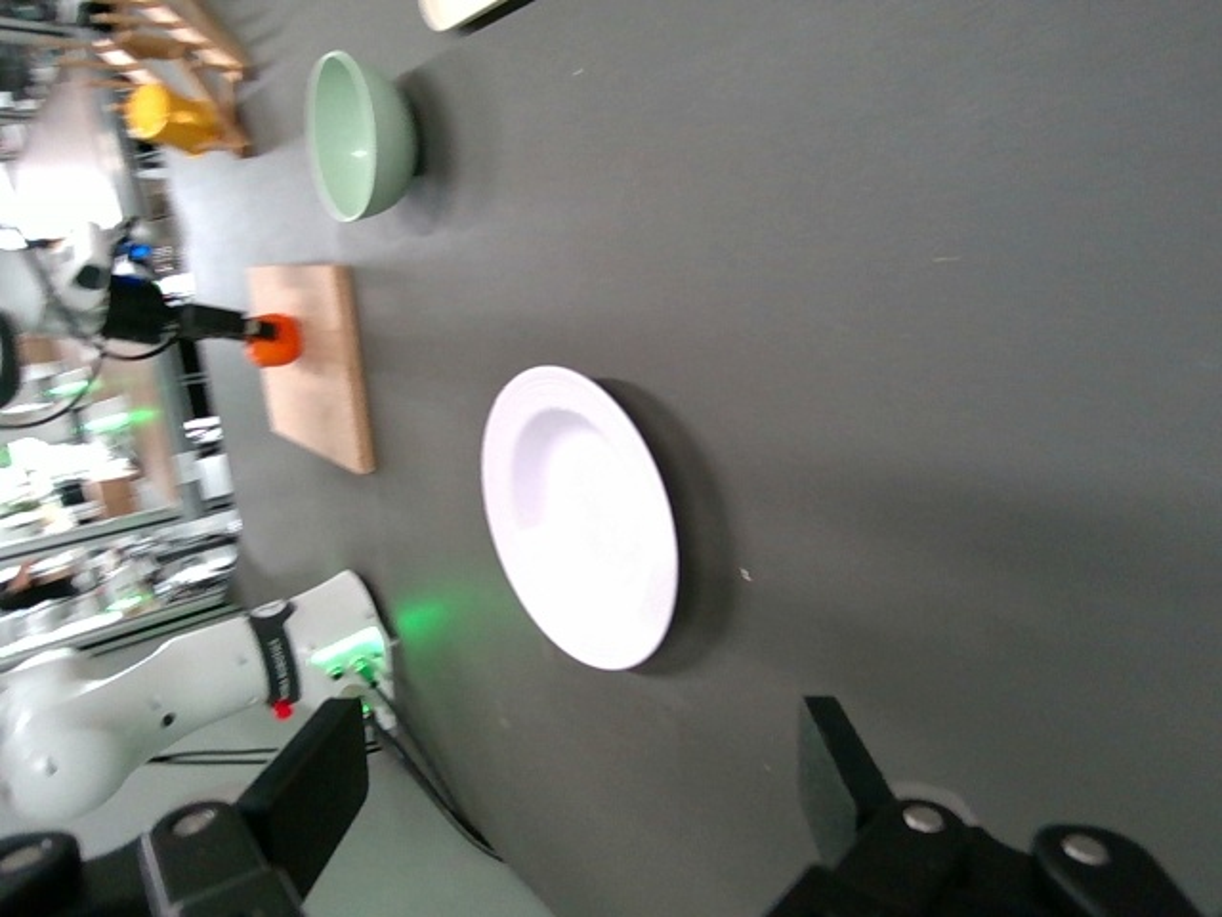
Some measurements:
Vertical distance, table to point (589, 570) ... 1.6 cm
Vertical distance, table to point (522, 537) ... 2.5 cm
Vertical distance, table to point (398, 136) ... 2.7 cm
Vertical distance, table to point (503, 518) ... 3.0 cm
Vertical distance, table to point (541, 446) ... 1.8 cm
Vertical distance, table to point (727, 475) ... 0.0 cm
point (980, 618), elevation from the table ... 0.0 cm
